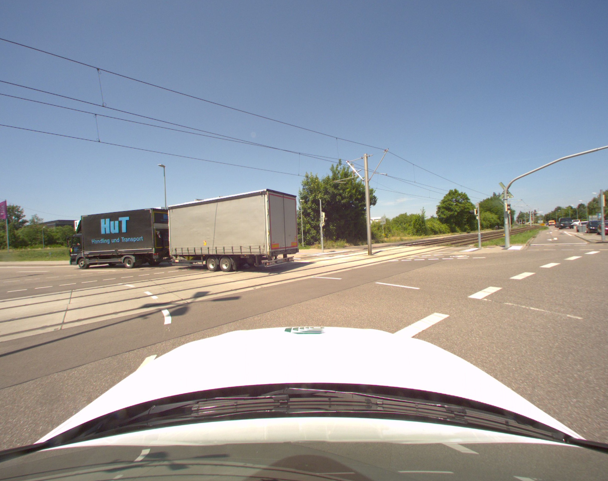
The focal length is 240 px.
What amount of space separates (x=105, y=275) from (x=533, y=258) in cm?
2072

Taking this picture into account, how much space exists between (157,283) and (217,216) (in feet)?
13.5

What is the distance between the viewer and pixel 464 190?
6325 centimetres

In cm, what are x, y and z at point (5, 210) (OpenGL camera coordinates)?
(-6613, 663, -5308)

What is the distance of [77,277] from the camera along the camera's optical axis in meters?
12.7

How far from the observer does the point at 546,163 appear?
16.1 meters

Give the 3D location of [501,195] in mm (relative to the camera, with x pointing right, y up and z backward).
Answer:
(14499, 3311, -18036)

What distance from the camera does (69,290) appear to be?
30.4ft

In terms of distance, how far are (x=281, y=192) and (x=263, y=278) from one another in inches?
157

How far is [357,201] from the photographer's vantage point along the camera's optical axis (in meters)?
30.9

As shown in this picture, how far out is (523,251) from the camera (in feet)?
46.2

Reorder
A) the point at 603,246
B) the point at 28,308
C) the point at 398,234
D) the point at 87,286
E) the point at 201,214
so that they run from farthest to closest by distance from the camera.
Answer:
1. the point at 398,234
2. the point at 603,246
3. the point at 201,214
4. the point at 87,286
5. the point at 28,308

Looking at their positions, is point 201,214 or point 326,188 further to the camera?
point 326,188

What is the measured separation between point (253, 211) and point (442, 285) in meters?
7.96

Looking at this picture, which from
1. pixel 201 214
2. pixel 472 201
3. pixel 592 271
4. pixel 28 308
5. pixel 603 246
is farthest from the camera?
pixel 472 201

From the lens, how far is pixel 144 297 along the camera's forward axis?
7371mm

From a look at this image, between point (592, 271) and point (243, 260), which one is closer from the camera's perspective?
point (592, 271)

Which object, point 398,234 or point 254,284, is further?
point 398,234

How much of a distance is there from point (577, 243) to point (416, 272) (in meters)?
17.5

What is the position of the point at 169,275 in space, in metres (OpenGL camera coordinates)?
(-6.66, -1.67, -12.06)

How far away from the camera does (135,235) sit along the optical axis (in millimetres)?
15471

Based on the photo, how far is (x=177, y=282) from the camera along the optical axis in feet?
32.2

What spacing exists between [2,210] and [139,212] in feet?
222
